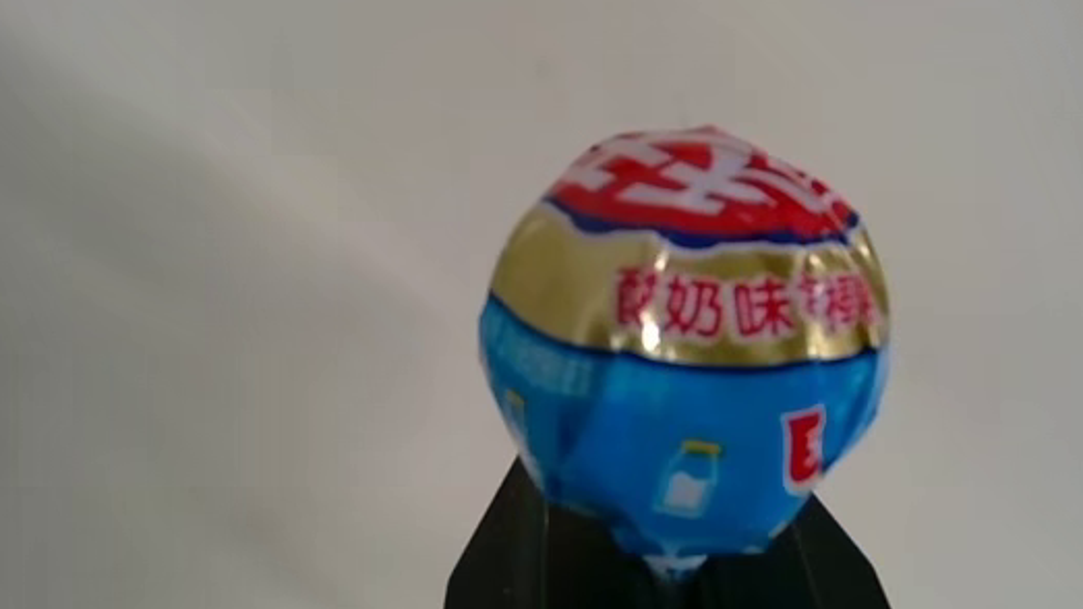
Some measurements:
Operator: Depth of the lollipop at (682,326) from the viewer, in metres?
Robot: 0.059 m or so.
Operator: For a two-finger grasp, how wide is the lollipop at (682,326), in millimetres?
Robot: Probably around 32 mm.
